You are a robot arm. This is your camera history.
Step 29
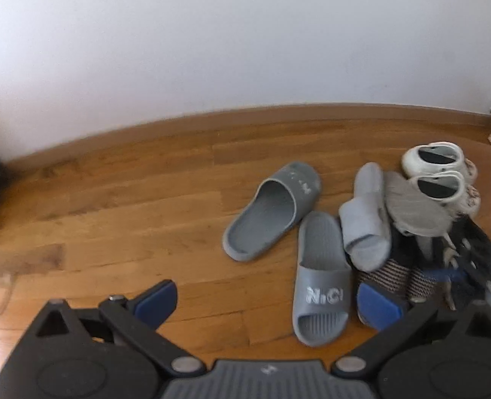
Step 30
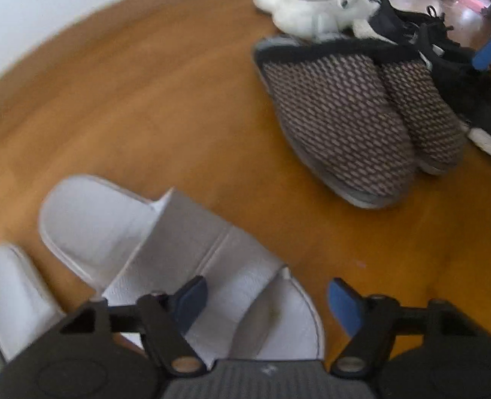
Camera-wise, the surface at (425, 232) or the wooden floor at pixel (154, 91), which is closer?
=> surface at (425, 232)
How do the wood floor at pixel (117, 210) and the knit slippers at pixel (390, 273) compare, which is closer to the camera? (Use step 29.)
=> knit slippers
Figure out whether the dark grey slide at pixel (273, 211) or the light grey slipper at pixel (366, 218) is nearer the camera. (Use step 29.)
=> light grey slipper
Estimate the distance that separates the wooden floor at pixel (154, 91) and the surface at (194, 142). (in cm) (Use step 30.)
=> 10.0
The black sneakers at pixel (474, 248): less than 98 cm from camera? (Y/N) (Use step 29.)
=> Y.
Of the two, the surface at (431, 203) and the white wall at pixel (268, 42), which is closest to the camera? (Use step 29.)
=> surface at (431, 203)
